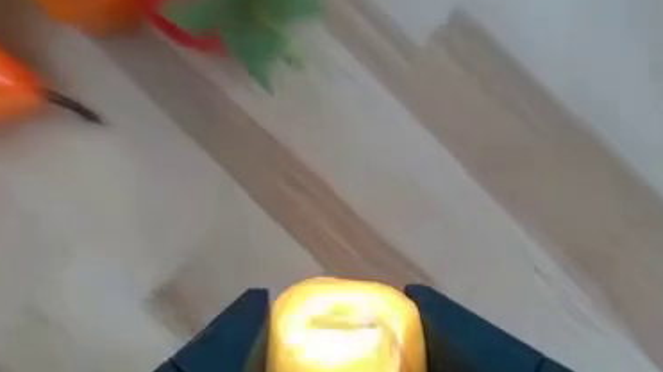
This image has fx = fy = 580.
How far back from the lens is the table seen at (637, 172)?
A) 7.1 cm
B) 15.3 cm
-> B) 15.3 cm
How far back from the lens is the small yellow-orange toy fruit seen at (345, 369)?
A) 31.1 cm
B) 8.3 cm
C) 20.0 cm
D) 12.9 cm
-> B) 8.3 cm
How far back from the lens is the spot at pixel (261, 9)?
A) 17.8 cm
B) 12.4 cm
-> B) 12.4 cm
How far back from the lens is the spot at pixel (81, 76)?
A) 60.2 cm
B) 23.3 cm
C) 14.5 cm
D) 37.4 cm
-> C) 14.5 cm
